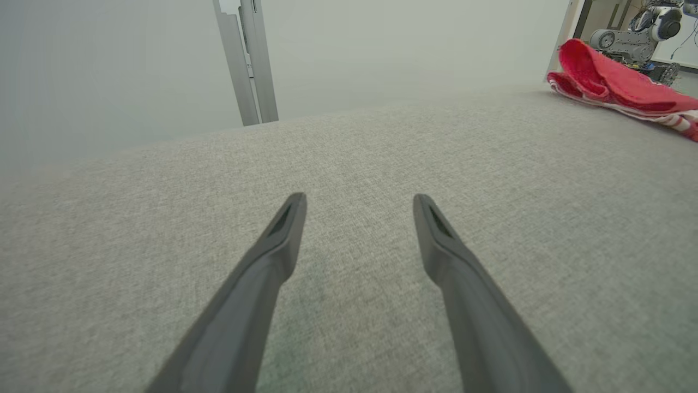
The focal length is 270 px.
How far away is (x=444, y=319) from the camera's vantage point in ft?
0.33

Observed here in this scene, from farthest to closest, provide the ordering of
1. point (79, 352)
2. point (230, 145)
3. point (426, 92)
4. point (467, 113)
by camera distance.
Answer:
point (426, 92), point (467, 113), point (230, 145), point (79, 352)

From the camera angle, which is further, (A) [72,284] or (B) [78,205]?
(B) [78,205]

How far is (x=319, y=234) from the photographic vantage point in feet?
0.44

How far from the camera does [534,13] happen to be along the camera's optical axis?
2.526 ft

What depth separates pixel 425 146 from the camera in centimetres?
21.7

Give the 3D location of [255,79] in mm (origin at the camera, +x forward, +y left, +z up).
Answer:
(551, 192, 223)

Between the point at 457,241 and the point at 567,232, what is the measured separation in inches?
3.74

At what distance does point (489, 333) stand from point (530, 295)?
0.213 feet

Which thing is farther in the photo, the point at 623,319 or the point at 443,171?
the point at 443,171

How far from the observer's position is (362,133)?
9.65 inches

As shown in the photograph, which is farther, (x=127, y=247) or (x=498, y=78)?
(x=498, y=78)

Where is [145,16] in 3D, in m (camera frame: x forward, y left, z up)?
(0.429, 0.338, 0.285)

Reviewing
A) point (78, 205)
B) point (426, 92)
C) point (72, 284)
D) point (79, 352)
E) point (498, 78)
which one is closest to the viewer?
point (79, 352)

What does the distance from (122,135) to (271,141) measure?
0.45 meters

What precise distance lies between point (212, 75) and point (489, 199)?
54.7 centimetres

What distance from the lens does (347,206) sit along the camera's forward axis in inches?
6.00

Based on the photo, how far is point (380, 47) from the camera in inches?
24.69

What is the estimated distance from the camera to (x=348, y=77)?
63.2 centimetres

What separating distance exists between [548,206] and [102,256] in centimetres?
23.9

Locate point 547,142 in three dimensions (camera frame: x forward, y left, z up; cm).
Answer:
(22.5, -17.2, 3.9)

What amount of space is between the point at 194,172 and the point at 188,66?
16.24 inches

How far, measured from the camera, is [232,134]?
26.8 cm
